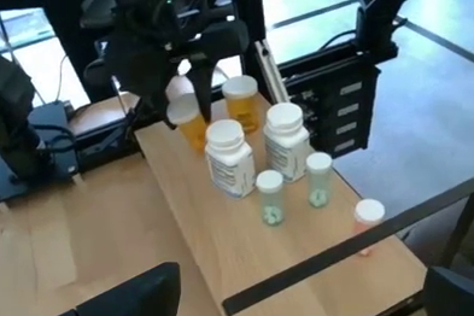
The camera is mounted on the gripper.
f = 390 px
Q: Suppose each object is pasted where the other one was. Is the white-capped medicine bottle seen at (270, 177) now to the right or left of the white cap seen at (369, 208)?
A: Right
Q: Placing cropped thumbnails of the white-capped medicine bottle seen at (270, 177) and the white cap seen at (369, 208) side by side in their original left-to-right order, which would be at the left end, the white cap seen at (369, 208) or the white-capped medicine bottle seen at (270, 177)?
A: The white-capped medicine bottle
